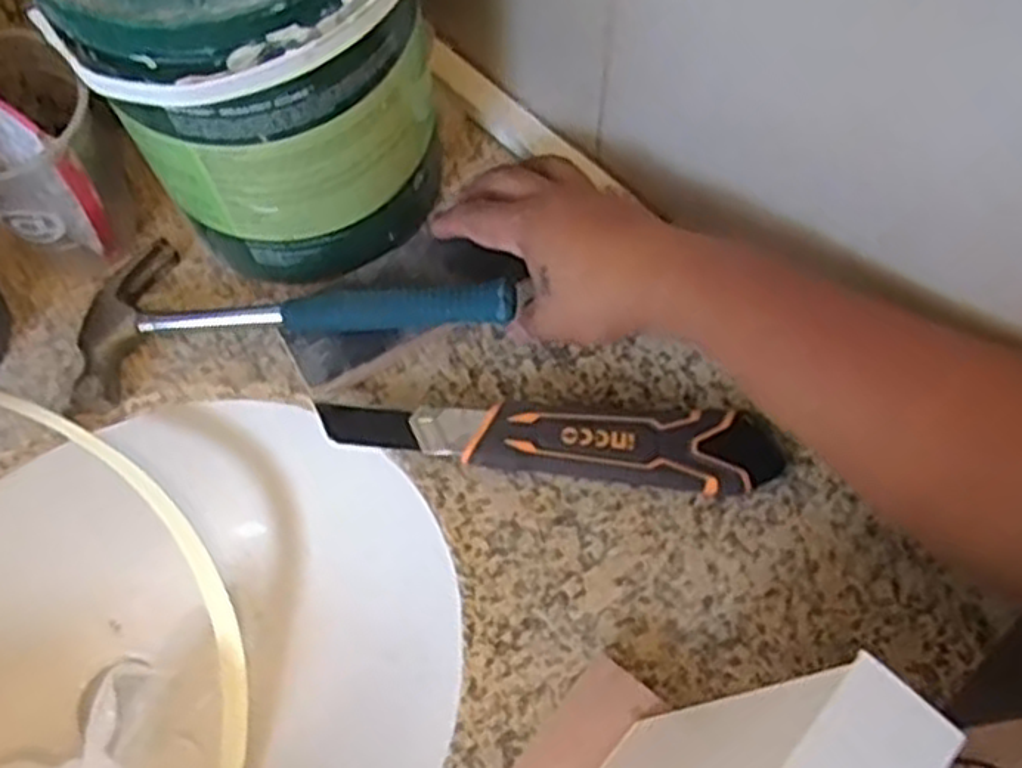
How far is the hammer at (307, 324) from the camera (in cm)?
54.8
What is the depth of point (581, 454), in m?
0.515
